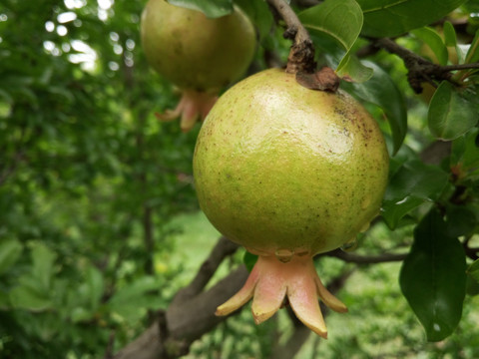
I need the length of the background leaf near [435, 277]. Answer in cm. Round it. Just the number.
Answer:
6
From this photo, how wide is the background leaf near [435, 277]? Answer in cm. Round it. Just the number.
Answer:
3
